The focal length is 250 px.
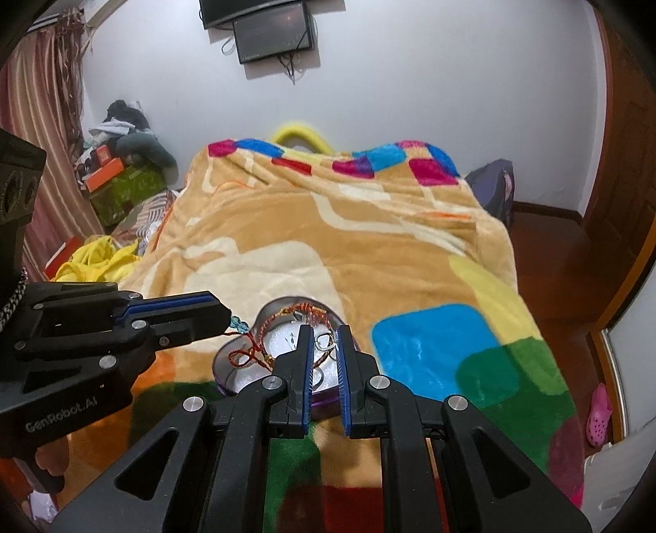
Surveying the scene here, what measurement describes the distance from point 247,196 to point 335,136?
1096mm

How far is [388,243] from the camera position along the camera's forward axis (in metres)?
0.28

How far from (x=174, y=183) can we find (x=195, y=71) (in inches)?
33.50

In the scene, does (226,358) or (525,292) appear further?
(525,292)

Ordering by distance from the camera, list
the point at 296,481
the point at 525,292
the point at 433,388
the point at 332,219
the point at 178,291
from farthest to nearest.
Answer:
the point at 525,292
the point at 332,219
the point at 178,291
the point at 433,388
the point at 296,481

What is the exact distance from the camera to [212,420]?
0.06 m

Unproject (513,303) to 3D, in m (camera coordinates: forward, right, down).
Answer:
(0.206, 0.203, 0.034)

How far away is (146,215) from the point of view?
0.93m

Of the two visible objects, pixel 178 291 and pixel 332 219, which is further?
pixel 332 219

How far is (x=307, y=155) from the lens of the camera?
72.4 cm

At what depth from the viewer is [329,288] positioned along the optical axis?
0.25 meters

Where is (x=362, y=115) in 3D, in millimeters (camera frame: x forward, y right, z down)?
(1141, 228, -819)

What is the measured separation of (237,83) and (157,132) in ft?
2.35

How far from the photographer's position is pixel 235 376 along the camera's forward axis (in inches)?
5.72

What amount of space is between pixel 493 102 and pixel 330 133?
954mm

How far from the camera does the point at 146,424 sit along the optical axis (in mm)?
138

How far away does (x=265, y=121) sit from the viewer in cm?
123.6
